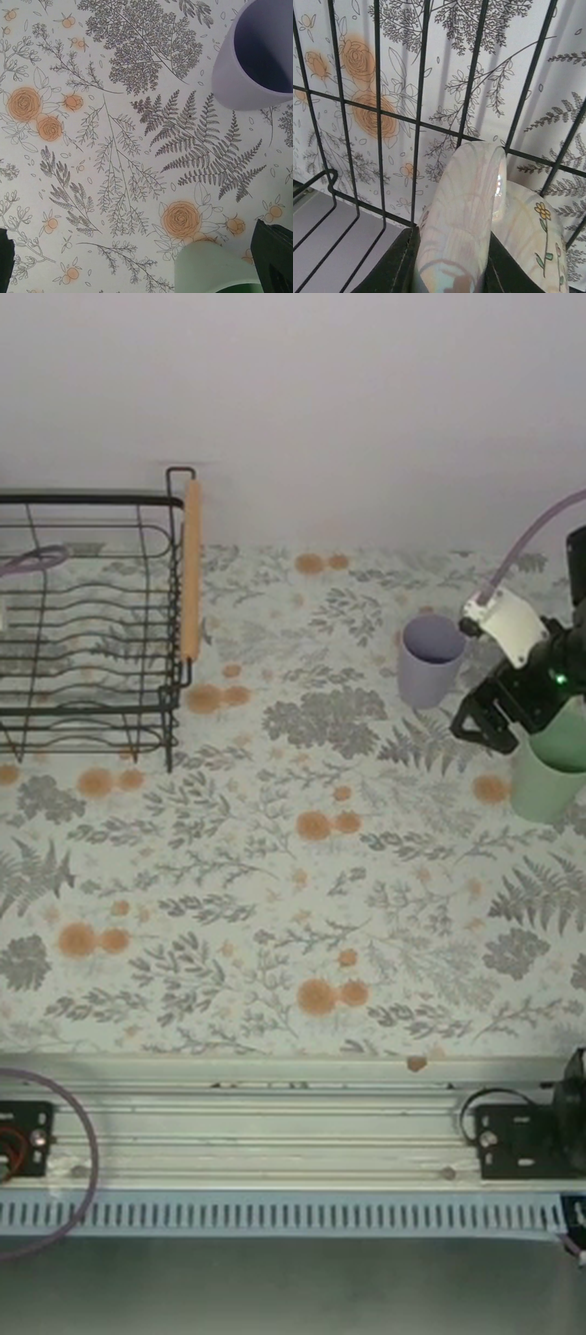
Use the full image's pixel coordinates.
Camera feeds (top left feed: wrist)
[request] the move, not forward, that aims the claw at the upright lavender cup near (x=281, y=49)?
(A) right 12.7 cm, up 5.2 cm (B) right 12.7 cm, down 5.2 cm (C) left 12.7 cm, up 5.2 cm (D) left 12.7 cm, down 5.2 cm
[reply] A
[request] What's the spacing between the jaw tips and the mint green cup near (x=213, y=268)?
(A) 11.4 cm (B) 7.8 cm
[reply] A
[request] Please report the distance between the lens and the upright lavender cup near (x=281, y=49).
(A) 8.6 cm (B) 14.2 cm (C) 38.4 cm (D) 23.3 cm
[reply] D
